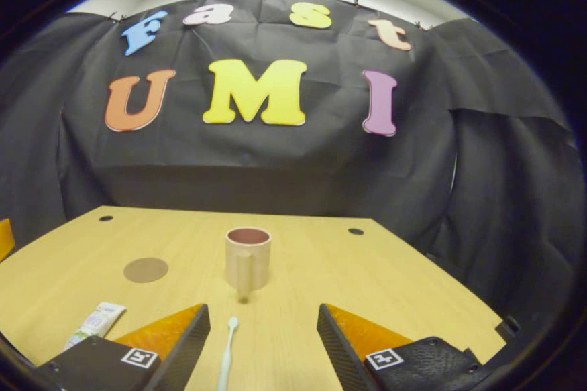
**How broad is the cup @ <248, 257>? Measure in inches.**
2.7 inches, roughly.

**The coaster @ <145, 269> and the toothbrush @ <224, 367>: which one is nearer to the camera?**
The toothbrush.

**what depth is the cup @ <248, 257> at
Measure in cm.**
The cup @ <248, 257> sits about 29.4 centimetres away.

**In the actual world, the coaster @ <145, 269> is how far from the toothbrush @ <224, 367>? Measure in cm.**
My estimate is 27.1 centimetres.

